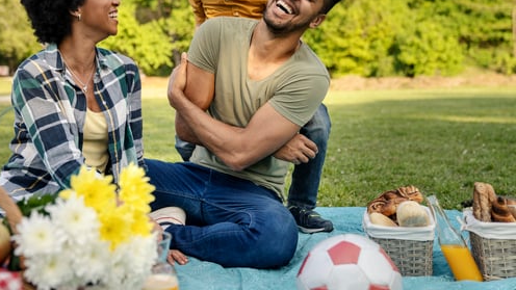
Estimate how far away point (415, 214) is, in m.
3.463
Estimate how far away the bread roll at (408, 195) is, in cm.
370.7
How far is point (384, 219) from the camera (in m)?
3.531
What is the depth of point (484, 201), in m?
3.406
